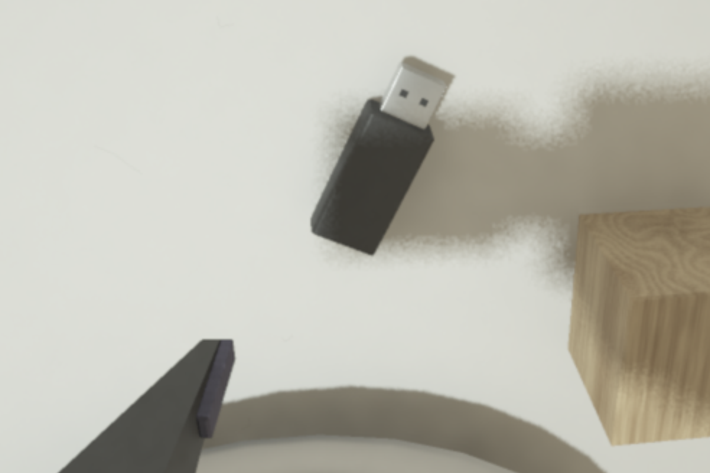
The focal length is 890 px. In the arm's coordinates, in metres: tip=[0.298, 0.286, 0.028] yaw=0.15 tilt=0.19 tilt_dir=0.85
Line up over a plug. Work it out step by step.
Plug: at (378, 162)
Where the gripper would land: (426, 157)
Offset right in the image ≈ -0.013 m
Offset up in the image ≈ 0.004 m
Image right, in the arm's axes = (cos(yaw), sin(yaw)) = (cos(0.15), sin(0.15)) = (0.989, 0.149)
Image up, in the arm's axes = (-sin(yaw), cos(yaw)) = (-0.149, 0.989)
Move = offset right × image right + offset up × image up = -0.013 × (0.989, 0.149) + 0.004 × (-0.149, 0.989) = (-0.013, 0.002) m
Goal = tip + move = (0.298, 0.286) + (-0.013, 0.002) = (0.285, 0.288) m
Length of the move = √((-0.013)² + 0.002²) = 0.013 m
Lined up before the move (within 0.02 m)? 0.013 < 0.02, so yes
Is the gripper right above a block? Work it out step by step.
Block: at (678, 319)
Where the gripper would land: (426, 157)
Offset right in the image ≈ 0.055 m
Offset up in the image ≈ -0.023 m
Image right, in the arm's axes = (cos(yaw), sin(yaw)) = (cos(0.15), sin(0.15)) = (0.989, 0.149)
Image up, in the arm's axes = (-sin(yaw), cos(yaw)) = (-0.149, 0.989)
Move = offset right × image right + offset up × image up = 0.055 × (0.989, 0.149) + (-0.023) × (-0.149, 0.989) = (0.058, -0.015) m
Goal = tip + move = (0.298, 0.286) + (0.058, -0.015) = (0.356, 0.271) m
Length of the move = √(0.058² + (-0.015)²) = 0.060 m
Lined up (within 0.02 m)? 0.060 ≥ 0.02, so no
